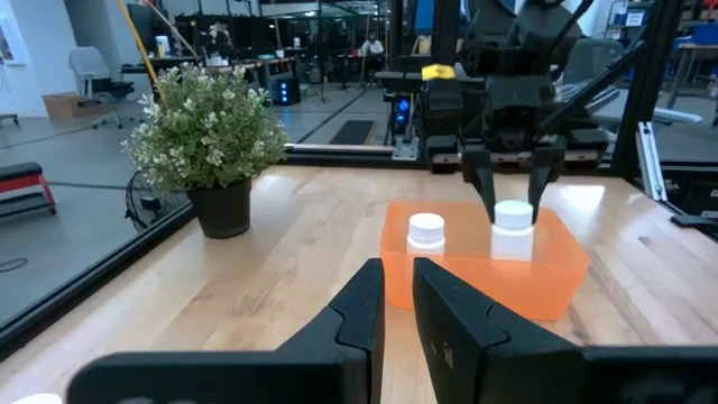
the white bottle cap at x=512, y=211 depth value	349 mm
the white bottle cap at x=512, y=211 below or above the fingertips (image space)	above
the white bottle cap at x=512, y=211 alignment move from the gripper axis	right 133 mm, then down 68 mm
